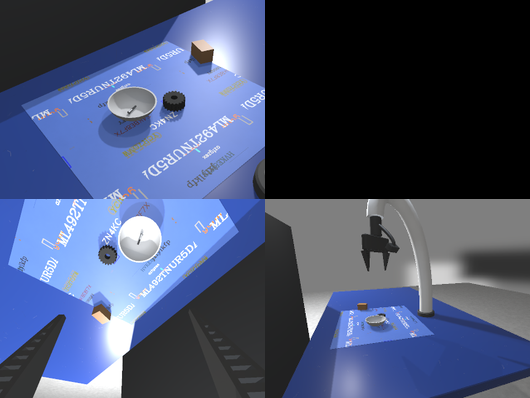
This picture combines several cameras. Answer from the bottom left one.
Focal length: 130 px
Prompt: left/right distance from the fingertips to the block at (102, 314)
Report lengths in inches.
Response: Looks like 3.8 inches to the left.

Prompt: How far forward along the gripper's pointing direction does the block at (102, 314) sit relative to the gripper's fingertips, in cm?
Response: Something like 19.7 centimetres.

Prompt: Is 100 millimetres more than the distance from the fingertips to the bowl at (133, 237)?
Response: no

